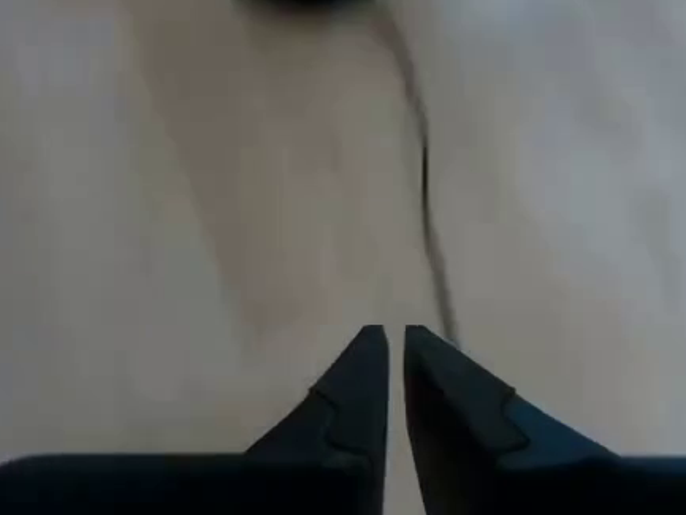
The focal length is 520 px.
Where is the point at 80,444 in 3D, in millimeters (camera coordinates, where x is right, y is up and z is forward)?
(-82, -58, 160)

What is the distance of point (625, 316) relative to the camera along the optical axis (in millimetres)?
209

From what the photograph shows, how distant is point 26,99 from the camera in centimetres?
18.7

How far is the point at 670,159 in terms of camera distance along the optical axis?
0.777 feet

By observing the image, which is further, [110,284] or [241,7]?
[241,7]

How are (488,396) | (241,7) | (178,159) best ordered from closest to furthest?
(488,396), (178,159), (241,7)

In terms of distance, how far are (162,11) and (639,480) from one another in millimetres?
226

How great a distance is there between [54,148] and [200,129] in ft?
0.168

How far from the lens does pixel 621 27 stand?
0.254 m

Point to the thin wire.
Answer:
(426, 208)

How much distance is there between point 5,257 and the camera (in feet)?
0.561

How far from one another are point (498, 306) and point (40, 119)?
183 mm

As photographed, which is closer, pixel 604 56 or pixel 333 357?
pixel 333 357

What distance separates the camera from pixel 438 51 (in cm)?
22.7

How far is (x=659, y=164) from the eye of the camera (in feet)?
0.770

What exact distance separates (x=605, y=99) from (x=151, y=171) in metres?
0.204

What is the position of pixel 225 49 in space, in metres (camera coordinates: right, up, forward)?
(-0.047, 0.084, 0.208)

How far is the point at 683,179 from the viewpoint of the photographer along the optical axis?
23.5 cm
